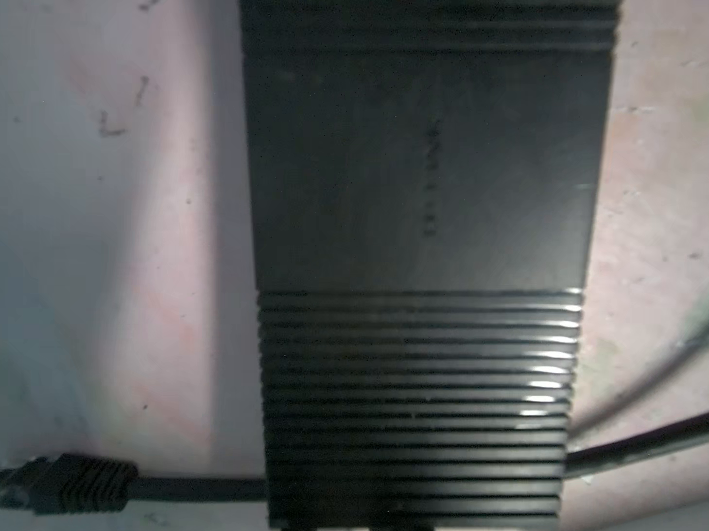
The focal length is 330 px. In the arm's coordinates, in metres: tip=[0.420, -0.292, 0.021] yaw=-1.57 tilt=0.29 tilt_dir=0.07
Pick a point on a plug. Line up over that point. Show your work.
Plug: pixel (0, 483)
Spot straight below the gripper: (350, 484)
Error right in the image ~ -0.105 m
Error up in the image ~ 0.004 m
Image right, in the arm's axes = (cos(yaw), sin(yaw)) = (cos(-1.57), sin(-1.57)) = (0.001, -1.000)
Image up, in the arm's axes = (-sin(yaw), cos(yaw)) = (1.000, 0.001)
Move = error right * image right + error up * image up = -0.105 * (0.001, -1.000) + 0.004 * (1.000, 0.001) = (0.004, 0.105) m
Goal = tip + move = (0.420, -0.292) + (0.004, 0.105) = (0.424, -0.187) m
Distance to move = sqrt(0.004**2 + 0.105**2) = 0.105 m
Lined up already (within 0.02 m)? 0.105 >= 0.02, so no
